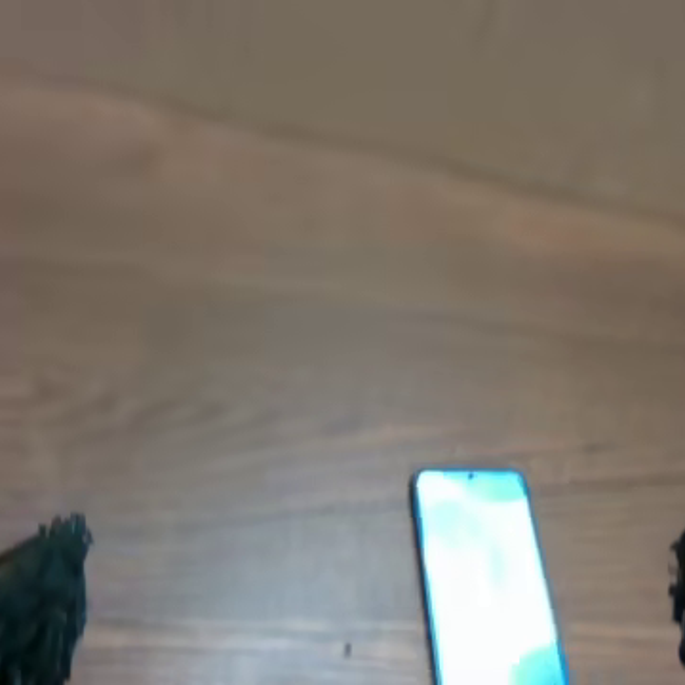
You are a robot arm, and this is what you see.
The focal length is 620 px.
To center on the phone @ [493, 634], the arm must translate right.
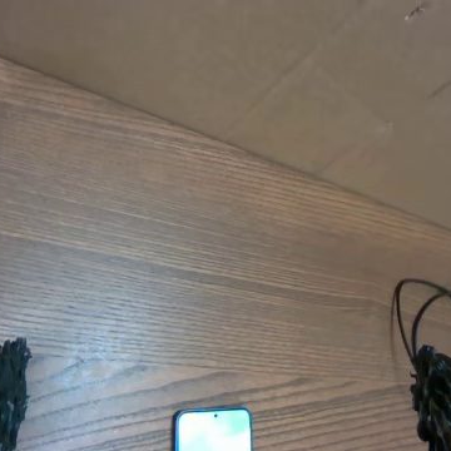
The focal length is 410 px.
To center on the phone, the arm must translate left.
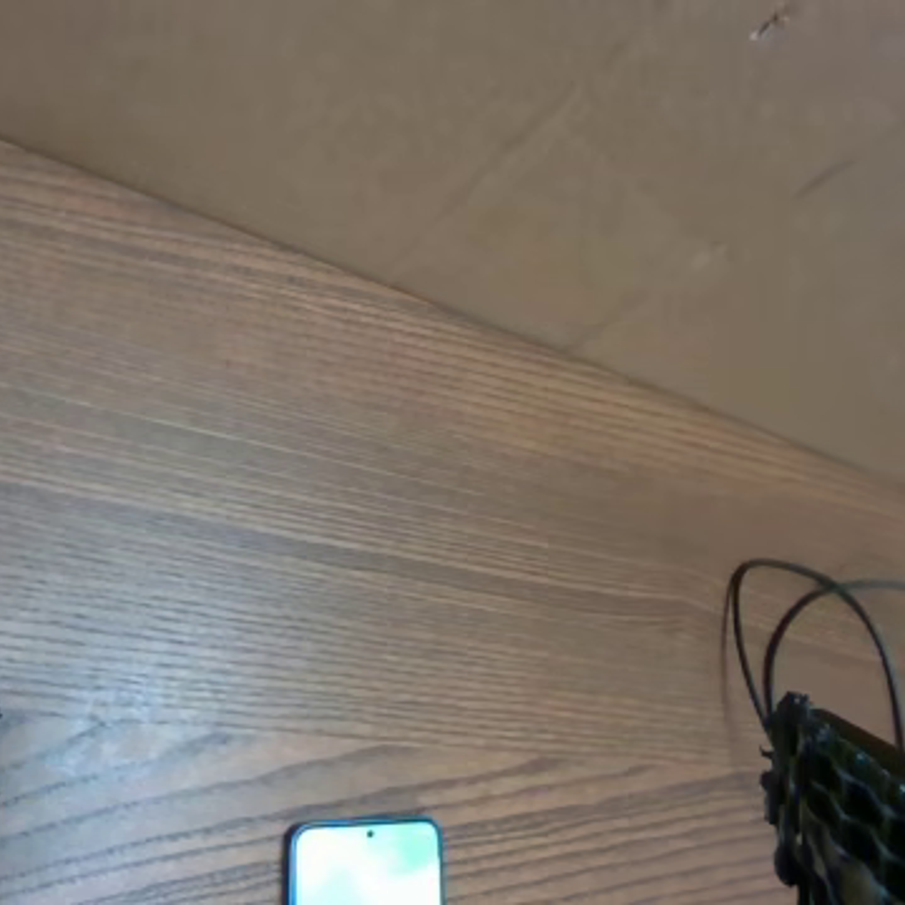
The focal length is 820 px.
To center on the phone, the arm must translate left.
